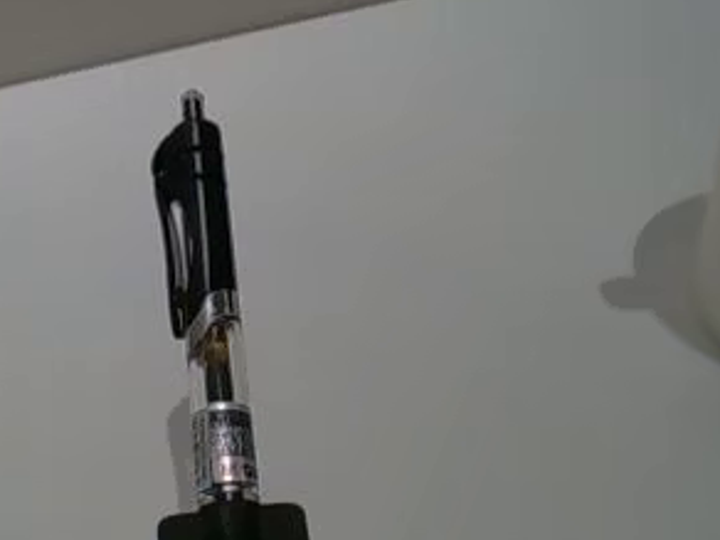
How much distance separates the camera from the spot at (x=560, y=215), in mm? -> I'd say 363 mm.
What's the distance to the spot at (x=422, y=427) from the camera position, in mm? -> Depth: 293 mm.
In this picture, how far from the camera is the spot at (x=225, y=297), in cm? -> Looks like 18.5 cm.
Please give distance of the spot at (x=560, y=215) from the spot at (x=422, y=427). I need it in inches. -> Best guess: 4.3 in.
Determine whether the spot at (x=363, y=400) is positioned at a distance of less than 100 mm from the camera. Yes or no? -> no
